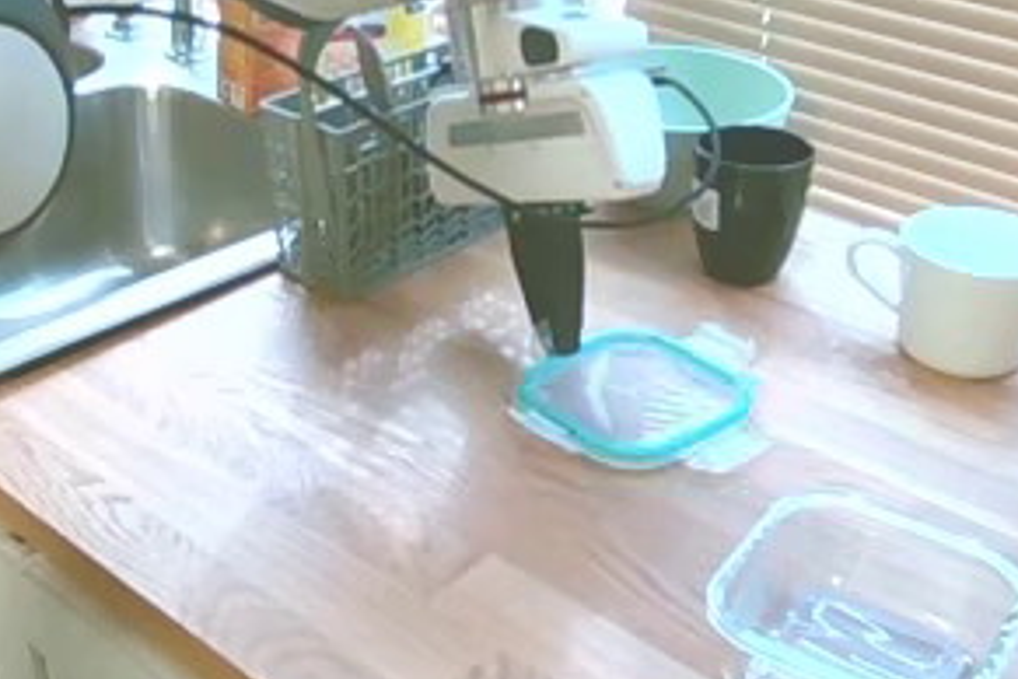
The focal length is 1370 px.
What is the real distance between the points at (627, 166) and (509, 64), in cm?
9.7
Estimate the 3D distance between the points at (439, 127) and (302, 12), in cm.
14.7
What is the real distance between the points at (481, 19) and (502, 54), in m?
0.026
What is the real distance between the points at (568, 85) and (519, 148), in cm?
7.4
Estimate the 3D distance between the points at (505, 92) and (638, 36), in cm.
8.9
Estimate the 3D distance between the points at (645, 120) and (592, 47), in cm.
5.2
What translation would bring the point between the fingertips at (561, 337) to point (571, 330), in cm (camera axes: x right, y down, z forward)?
0.6, -0.5, -0.7
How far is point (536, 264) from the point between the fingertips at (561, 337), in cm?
5.2
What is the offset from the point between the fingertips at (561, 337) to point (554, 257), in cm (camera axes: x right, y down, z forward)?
-0.6, -5.1, -3.1
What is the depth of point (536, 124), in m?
0.838
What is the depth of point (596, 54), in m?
0.782
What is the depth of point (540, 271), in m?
0.875
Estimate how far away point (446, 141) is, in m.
0.916
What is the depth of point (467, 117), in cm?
89.5
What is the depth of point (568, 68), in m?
0.781
